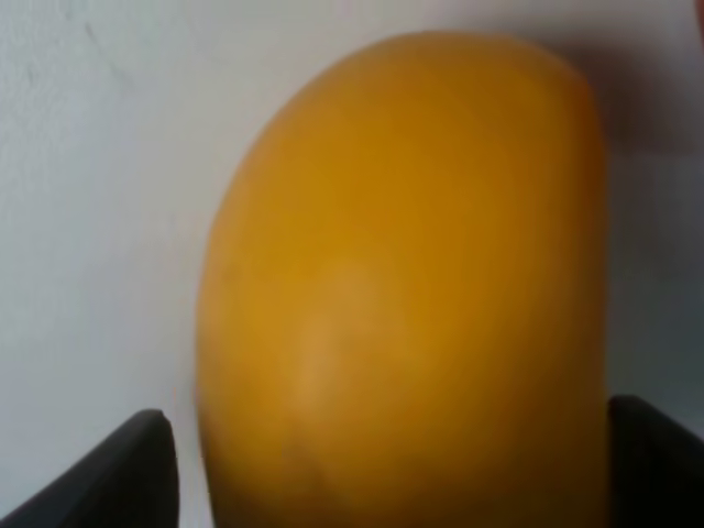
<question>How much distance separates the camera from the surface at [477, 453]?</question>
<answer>81 mm.</answer>
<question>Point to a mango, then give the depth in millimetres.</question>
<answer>[407, 298], 79 mm</answer>
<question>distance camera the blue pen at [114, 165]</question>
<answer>Not in the image.</answer>
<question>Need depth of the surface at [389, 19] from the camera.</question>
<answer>115 mm.</answer>
